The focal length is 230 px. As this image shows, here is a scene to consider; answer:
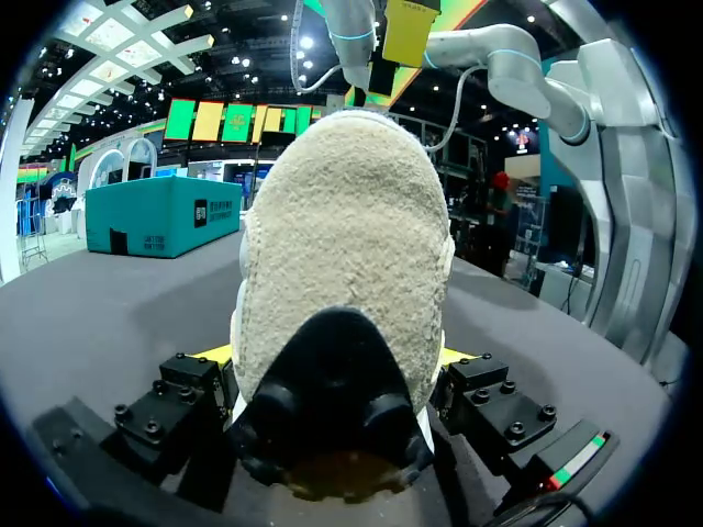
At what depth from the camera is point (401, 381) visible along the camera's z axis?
0.201ft

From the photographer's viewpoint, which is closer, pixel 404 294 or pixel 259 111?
pixel 404 294

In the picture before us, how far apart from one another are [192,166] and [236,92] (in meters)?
2.27

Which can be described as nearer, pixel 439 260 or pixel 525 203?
pixel 439 260

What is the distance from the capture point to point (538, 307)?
0.830 ft

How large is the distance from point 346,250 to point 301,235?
0.050ft

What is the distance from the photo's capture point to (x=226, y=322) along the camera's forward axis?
0.17m

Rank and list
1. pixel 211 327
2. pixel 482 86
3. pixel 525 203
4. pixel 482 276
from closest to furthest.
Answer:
1. pixel 211 327
2. pixel 482 276
3. pixel 525 203
4. pixel 482 86

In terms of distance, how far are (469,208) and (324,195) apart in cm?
279.8

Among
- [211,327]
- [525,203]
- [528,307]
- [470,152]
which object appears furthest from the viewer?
[470,152]

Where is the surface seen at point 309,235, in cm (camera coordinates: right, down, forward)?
(-1.1, -0.9, 7.3)

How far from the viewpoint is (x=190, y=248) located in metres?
0.37

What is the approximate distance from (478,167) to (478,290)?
8.546 feet

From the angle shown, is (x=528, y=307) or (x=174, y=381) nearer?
(x=174, y=381)

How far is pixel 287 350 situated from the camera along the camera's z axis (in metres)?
0.06

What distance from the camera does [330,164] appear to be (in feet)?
0.24

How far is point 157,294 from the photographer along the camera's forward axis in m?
0.19

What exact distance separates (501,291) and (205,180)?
59.5cm

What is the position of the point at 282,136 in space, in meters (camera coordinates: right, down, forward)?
(-0.649, -1.334, 2.139)

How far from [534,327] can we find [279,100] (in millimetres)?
6340

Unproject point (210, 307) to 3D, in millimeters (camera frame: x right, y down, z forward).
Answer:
(-125, 42, 189)

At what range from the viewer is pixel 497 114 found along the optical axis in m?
3.19

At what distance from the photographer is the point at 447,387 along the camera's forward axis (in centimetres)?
7.5
